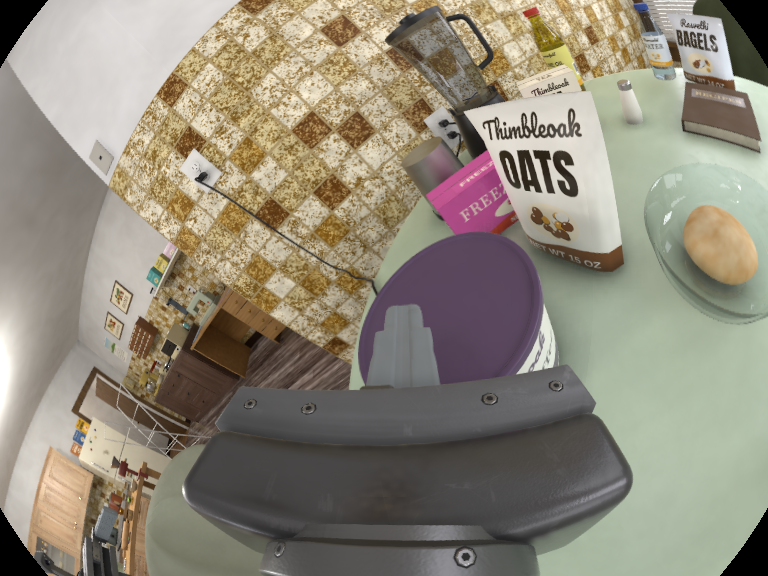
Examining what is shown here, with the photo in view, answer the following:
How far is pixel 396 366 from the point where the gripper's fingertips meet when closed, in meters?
0.06

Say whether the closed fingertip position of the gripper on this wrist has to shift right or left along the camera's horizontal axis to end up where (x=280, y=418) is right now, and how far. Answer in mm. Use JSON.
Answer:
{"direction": "left", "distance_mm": 42}

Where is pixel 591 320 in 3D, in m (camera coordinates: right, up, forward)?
(0.217, -0.034, 0.219)

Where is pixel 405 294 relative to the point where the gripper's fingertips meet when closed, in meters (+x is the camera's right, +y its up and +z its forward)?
(0.008, 0.013, 0.088)

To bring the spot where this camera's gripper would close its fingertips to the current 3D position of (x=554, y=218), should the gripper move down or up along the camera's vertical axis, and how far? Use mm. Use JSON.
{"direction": "up", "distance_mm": 91}

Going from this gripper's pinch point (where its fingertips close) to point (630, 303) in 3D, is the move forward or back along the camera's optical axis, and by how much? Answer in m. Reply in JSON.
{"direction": "forward", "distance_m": 0.030}

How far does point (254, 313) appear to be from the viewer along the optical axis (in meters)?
2.36

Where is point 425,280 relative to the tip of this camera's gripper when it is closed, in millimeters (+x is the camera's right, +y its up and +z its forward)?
(25, 26, 80)

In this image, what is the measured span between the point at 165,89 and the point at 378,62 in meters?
0.59

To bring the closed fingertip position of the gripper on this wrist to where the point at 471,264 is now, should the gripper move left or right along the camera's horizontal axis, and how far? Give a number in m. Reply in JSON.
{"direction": "right", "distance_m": 0.060}

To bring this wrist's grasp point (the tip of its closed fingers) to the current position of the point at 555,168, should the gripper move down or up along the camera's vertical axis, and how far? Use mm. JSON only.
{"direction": "up", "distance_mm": 126}

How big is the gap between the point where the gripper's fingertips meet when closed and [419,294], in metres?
0.08

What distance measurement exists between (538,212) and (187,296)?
3.52m

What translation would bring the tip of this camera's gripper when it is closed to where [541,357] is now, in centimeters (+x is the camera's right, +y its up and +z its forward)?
(10.4, -3.2, 0.6)

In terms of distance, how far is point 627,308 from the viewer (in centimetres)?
19.3

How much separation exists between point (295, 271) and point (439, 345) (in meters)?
0.70

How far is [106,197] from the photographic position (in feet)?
5.63

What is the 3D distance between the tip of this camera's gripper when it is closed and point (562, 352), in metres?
0.19

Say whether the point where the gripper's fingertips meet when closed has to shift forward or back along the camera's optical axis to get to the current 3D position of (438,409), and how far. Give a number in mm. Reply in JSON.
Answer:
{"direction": "back", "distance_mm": 99}

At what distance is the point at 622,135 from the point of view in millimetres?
287
